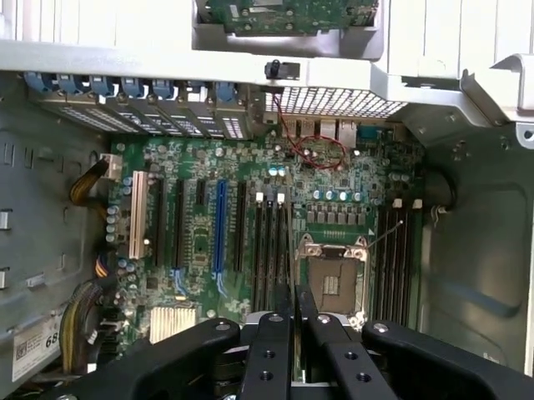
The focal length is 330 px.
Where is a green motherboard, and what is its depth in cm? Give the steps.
Location: (212, 260)
Edge pixels: (109, 242), (384, 231)
Apparent span = sqrt((384 - 109)**2 + (242 - 231)**2) = 275 px
Physical span ~ 28.1 cm
Distance from the camera = focal length * physical span / apparent span = 330 * 28.1 / 275 = 33.7 cm
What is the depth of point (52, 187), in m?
0.261
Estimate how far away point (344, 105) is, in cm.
26.8
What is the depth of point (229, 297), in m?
0.339
